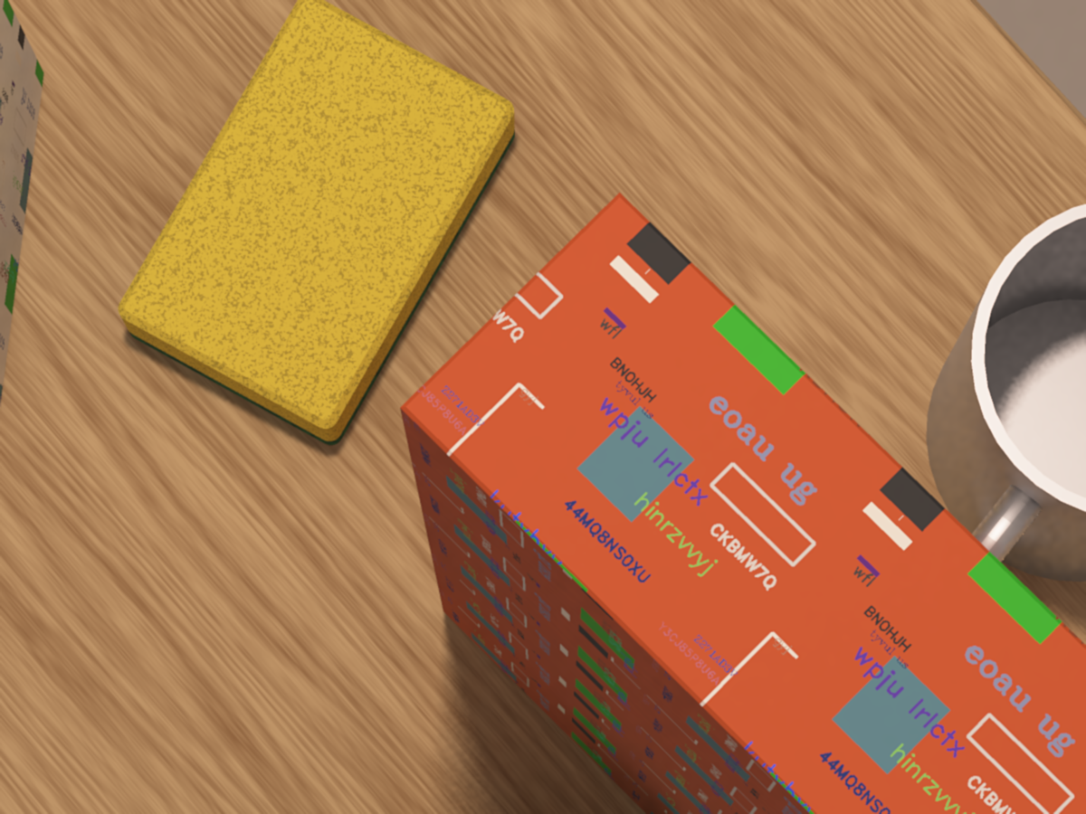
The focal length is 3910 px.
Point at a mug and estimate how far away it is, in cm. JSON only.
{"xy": [1025, 405], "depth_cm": 105.5}
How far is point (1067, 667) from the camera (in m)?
0.726
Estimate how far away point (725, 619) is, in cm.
72.7
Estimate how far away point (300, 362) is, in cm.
103.0
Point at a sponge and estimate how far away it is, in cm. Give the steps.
Location: (319, 219)
Opposite edges: (221, 386), (415, 49)
Apparent size = √((415 - 221)² + (386 - 49)²) = 389 px
Real size ≈ 10.4 cm
Depth = focal length · real size / apparent size = 3910 · 10.4 / 389 = 104.5 cm
